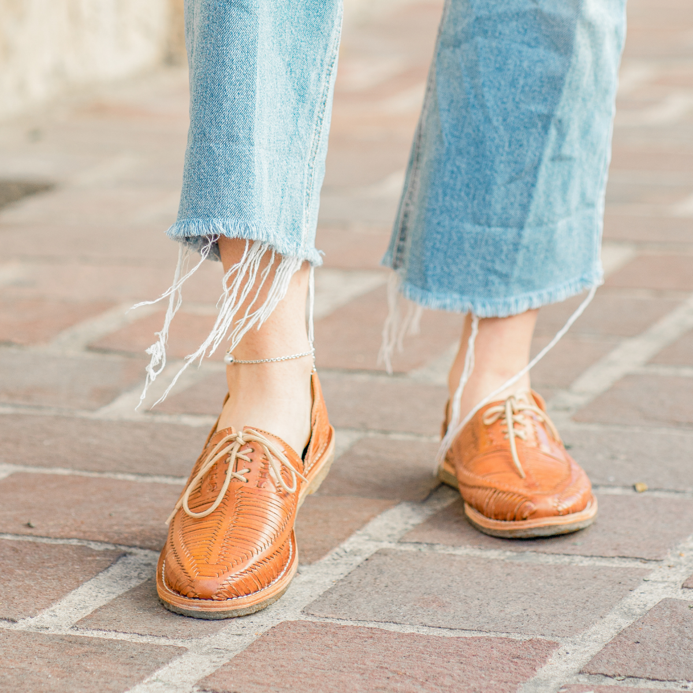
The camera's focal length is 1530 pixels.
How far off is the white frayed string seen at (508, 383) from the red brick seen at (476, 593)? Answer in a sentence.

The real-world distance between the red brick seen at (476, 593) and the white frayed string seen at (508, 383) is approximately 21.2 centimetres.

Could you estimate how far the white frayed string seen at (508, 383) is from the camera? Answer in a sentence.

The range from the camera to the white frayed string seen at (508, 383) is 122.0 centimetres.

